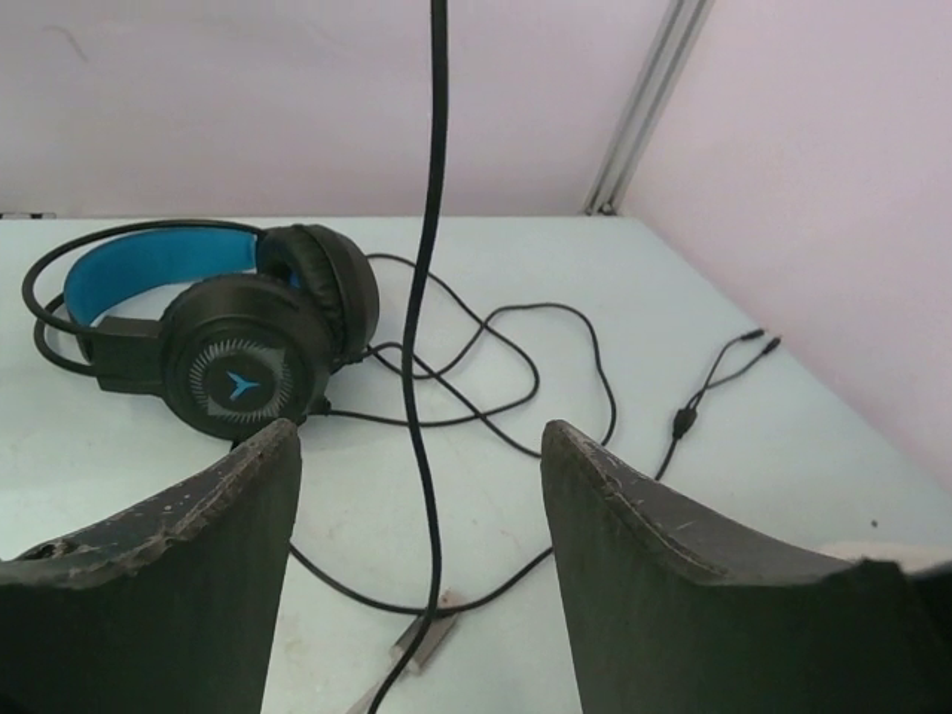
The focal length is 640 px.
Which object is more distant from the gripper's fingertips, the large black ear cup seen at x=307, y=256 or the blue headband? blue headband
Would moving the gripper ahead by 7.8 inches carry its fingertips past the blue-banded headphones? yes
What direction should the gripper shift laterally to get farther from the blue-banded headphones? right
